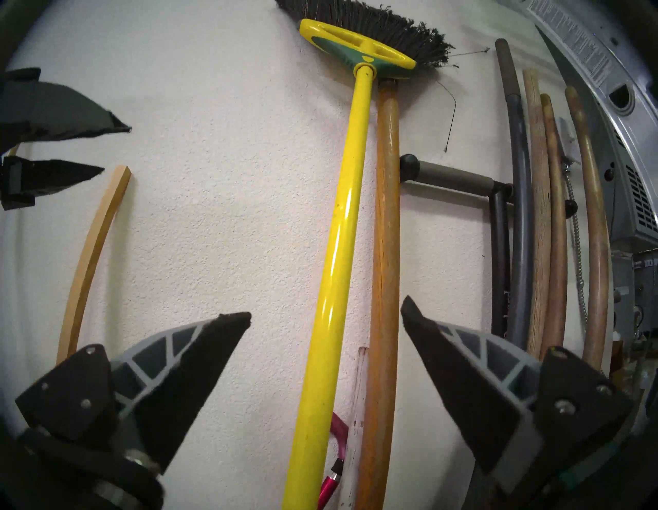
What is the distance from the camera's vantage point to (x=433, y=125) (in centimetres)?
42.5

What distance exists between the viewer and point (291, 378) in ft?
1.09

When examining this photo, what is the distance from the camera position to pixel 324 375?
166 mm

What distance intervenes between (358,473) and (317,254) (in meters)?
0.28

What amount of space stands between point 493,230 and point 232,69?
0.52 meters

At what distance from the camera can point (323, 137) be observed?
15.77 inches

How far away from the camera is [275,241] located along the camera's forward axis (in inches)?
14.40

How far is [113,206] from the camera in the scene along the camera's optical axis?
329mm

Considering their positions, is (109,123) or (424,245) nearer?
(109,123)

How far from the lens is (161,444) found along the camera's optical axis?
60 mm

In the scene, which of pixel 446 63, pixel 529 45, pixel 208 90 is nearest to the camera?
pixel 208 90

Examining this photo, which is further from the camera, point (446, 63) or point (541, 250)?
point (446, 63)

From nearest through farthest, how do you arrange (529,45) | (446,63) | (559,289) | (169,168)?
(559,289)
(169,168)
(446,63)
(529,45)

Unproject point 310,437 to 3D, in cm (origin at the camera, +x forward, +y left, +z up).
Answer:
(14.7, 1.0, -12.0)

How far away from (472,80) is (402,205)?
343mm

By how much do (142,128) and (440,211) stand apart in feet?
1.67

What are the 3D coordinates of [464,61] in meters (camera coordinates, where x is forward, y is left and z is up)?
(0.470, -0.303, 0.412)

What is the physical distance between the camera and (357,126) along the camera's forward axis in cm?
26.7

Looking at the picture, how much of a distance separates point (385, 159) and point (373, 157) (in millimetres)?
64

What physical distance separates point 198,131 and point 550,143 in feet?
1.98

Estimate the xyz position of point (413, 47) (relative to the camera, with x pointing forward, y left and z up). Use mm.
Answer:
(377, -151, 346)

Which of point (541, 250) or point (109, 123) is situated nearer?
point (109, 123)

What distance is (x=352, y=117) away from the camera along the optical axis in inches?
10.94
